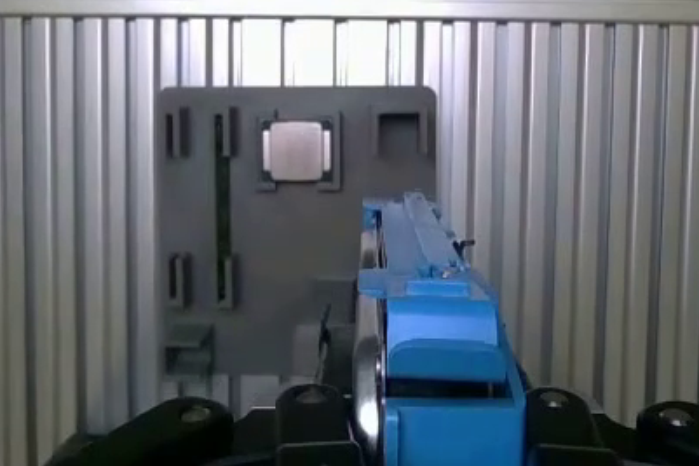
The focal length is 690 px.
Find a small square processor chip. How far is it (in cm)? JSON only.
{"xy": [298, 150], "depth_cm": 49.3}
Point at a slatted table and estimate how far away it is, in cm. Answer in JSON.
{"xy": [673, 239], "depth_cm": 51.0}
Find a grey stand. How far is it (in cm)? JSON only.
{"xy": [298, 274], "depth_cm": 51.2}
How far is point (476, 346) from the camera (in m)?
0.12
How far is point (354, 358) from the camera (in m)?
0.13
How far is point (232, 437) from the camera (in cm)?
11.4
